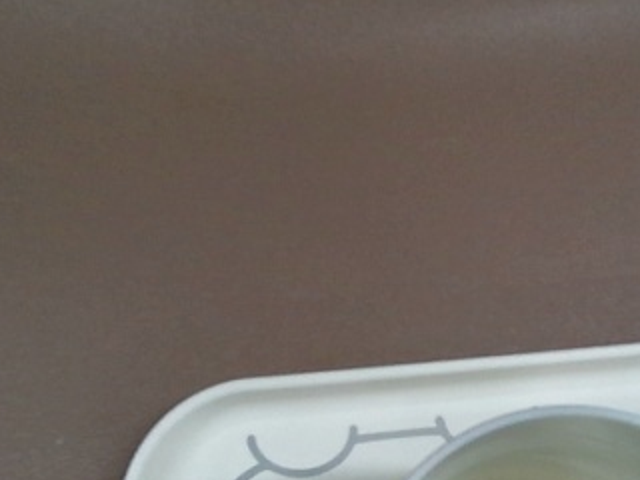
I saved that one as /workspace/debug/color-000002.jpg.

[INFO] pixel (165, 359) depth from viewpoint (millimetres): 213
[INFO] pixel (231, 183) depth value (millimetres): 228
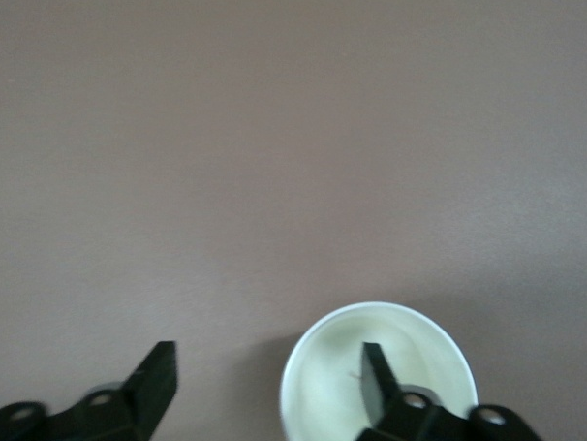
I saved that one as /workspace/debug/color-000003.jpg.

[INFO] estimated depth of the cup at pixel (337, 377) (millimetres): 219
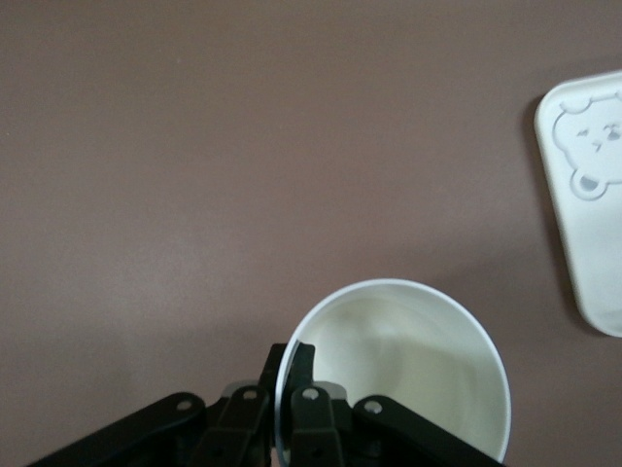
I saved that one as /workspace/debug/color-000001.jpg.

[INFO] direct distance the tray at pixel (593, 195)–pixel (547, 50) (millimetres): 138
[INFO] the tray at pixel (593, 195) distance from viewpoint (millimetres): 327
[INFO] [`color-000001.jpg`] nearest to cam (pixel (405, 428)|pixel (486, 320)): pixel (405, 428)
